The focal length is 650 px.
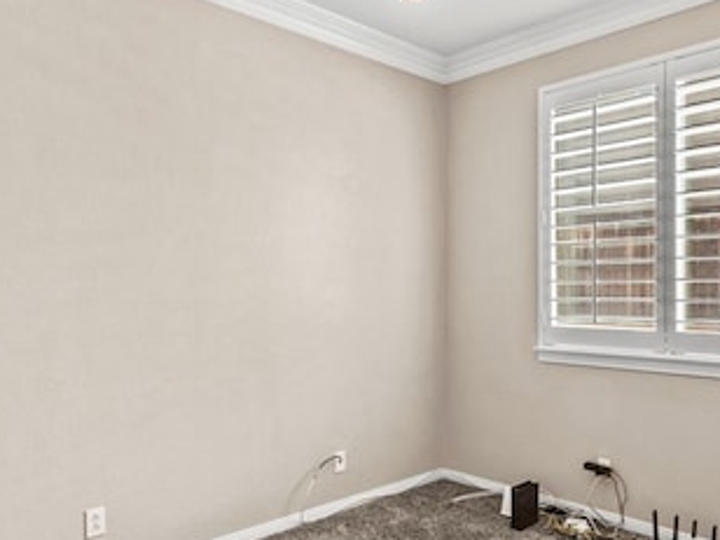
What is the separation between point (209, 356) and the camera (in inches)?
116

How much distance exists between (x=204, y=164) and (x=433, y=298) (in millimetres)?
1568

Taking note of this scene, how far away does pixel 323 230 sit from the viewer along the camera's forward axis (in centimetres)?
337

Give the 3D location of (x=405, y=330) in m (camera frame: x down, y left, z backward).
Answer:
(0.36, -0.28, -3.73)

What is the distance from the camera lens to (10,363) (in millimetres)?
2479

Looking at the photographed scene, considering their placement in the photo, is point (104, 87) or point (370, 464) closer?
point (104, 87)

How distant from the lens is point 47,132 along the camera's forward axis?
2.58 metres

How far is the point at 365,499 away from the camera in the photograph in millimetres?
3480

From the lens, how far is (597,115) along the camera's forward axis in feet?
10.2

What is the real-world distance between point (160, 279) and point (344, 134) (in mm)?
1234

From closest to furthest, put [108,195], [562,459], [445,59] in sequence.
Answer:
[108,195] → [562,459] → [445,59]

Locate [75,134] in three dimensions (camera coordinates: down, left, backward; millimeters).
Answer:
(-504, 1041, -2637)

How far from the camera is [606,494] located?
3025 mm

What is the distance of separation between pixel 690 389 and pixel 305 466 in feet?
6.17

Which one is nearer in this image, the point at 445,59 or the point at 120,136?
the point at 120,136

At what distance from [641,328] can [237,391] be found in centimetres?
191

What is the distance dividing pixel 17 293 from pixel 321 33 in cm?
184

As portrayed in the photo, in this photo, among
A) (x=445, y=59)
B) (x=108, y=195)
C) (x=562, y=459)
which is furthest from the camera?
(x=445, y=59)

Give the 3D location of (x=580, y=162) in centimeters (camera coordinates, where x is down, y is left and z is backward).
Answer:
(-55, -113, -318)

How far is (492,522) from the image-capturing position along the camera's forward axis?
312cm

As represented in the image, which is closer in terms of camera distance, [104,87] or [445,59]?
[104,87]

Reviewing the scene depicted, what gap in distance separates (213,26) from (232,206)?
0.79m

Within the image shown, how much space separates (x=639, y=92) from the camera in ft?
9.54
